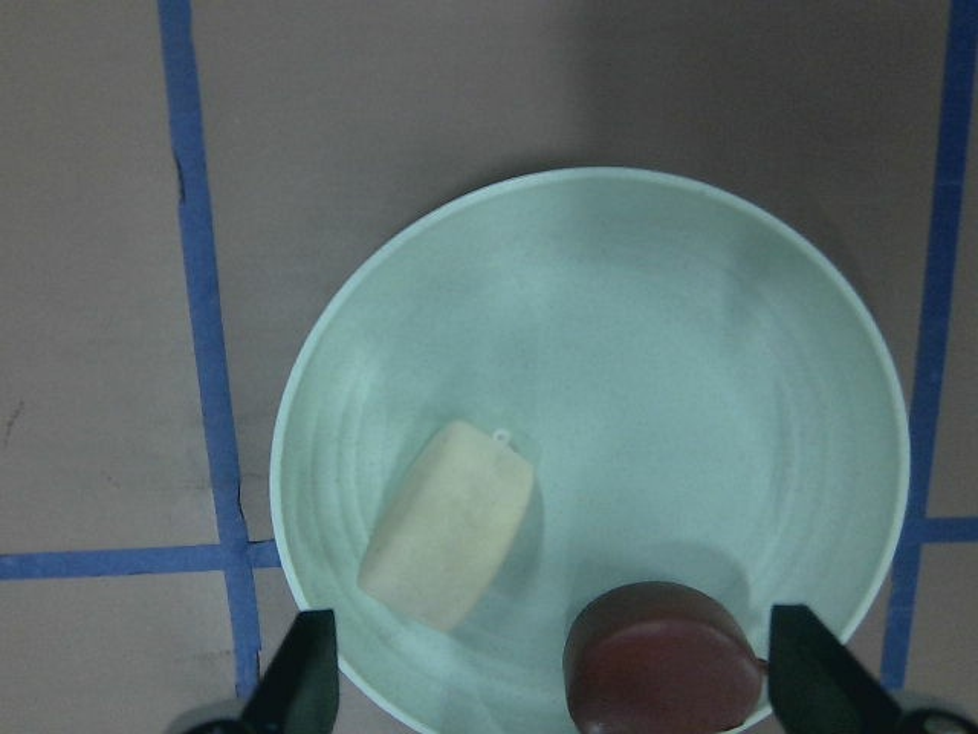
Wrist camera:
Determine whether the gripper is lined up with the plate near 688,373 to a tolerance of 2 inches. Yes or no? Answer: no
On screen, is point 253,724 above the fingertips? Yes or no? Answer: no
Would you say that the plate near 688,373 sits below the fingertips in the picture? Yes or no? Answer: no
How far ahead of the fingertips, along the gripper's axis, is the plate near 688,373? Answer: approximately 8.1 centimeters
